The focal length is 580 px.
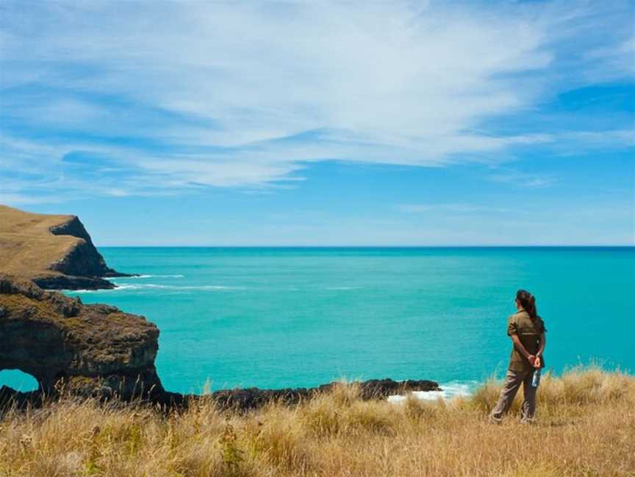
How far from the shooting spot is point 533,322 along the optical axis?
370 inches

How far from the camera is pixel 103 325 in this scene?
1486cm

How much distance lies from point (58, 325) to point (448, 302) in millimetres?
58918

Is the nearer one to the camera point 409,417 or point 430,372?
point 409,417

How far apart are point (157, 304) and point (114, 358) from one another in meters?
55.6

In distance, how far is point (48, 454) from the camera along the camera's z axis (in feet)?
18.6

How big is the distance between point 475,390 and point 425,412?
1768mm

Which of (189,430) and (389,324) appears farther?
(389,324)

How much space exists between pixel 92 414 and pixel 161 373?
28.3 meters

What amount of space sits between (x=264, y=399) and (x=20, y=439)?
1209cm

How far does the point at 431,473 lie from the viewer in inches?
229

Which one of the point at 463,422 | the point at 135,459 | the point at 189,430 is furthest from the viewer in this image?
the point at 463,422

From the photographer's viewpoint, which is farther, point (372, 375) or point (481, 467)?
point (372, 375)

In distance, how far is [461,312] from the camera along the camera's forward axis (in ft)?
194

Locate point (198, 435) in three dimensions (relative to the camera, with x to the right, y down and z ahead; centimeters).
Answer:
(-141, 233, 688)

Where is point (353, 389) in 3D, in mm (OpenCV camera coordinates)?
(719, 3048, 11734)

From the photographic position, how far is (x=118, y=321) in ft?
49.8

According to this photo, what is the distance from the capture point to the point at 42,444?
5.86 metres

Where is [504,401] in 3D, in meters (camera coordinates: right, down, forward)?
(3.04, 2.65, 9.46)

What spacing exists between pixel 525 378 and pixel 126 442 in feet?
20.6

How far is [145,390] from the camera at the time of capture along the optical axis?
15266 millimetres

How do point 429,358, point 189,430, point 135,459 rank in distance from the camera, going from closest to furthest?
point 135,459 → point 189,430 → point 429,358

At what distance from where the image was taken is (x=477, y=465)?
595 cm
